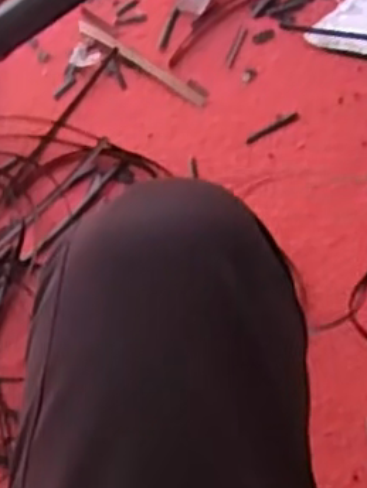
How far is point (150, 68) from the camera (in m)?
1.056
